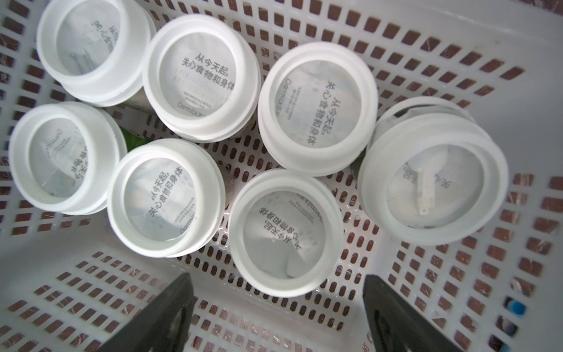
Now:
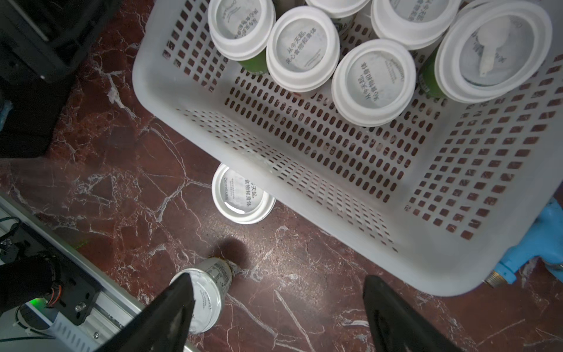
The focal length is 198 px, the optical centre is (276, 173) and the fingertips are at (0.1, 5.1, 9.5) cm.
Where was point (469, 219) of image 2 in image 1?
out of view
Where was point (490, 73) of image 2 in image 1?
[432, 209]
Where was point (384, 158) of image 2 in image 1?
[328, 275]
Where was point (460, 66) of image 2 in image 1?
[390, 207]
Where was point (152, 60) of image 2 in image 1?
out of view
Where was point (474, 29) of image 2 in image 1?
[400, 162]
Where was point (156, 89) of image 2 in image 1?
out of view
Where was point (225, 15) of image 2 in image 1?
[49, 154]
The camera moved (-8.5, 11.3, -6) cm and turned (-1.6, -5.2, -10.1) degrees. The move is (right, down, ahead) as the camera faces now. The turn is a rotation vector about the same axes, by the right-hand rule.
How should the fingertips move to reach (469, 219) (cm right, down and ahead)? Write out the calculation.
Same point in image 1: out of view, so can't triangulate
Depth by eye: about 16.6 cm
Right of the camera: about 16.2 cm
Down from the camera: about 3.7 cm
Offset = (right, down, depth) - fingertips = (16.2, 3.7, 16.6) - (0.1, 5.1, 9.5) = (16.1, -1.4, 7.1) cm
Between the fingers? no
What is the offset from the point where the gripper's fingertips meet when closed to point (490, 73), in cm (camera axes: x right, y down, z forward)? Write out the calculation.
Same point in image 1: (432, 209)
Lens distortion: small
Without the rotation = (432, 209) rotated by (1.6, 5.2, 10.1) degrees = (453, 236)
Parallax in y = 236 - 73 = 163 px
Pixels from centre = 236 - 173 = 63 px
Depth = (focal length * move down - pixels from centre * move ahead) / parallax = (198 * 11.3 - 63 * (-6)) / 163 = (2237.4 - (-378)) / 163 = 2615.4 / 163 = 16.0 cm
Right of the camera: about 17.4 cm
Down from the camera: about -7.6 cm
Offset = (right, down, depth) - fingertips = (17.4, -7.6, 16.0) - (0.1, 5.1, 9.5) = (17.3, -12.7, 6.5) cm
Between the fingers? no
